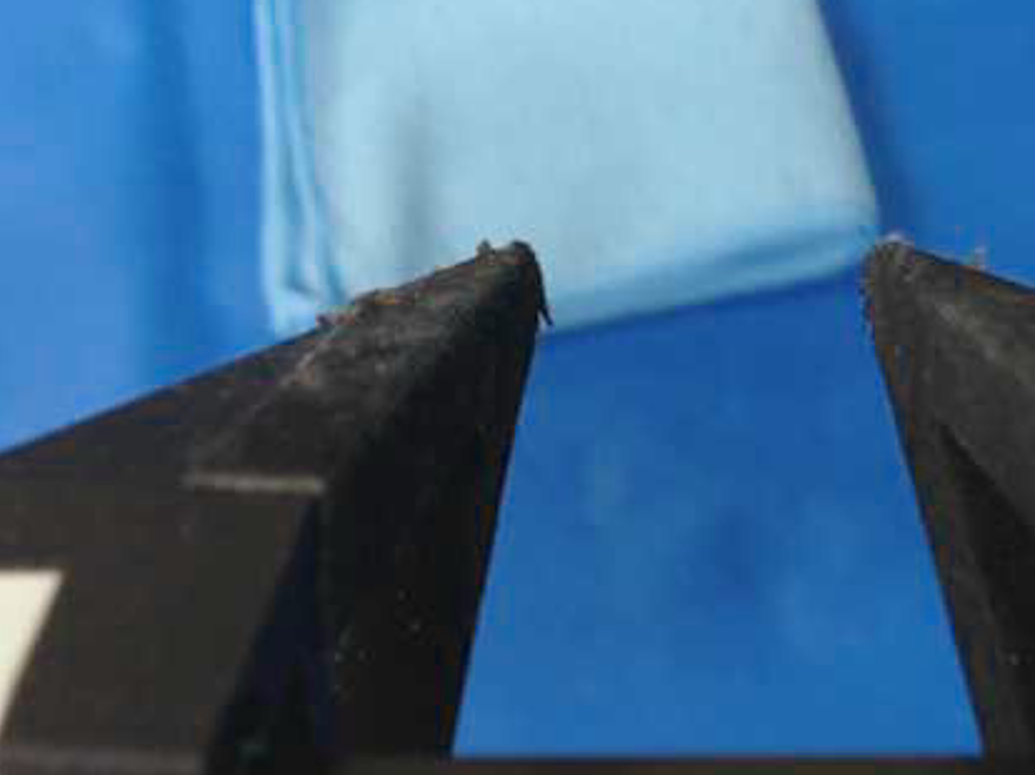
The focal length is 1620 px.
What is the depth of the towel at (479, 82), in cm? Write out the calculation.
Actual span ≈ 14.5 cm
Opposite edges: (263, 127), (819, 13)
Span in pixels = √((819 - 263)² + (127 - 13)²) = 568 px
Depth = focal length × actual span / span in pixels = 1620 × 14.5 / 568 = 41.4 cm
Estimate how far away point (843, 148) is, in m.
0.392
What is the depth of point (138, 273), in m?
0.404
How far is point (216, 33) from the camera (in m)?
0.438
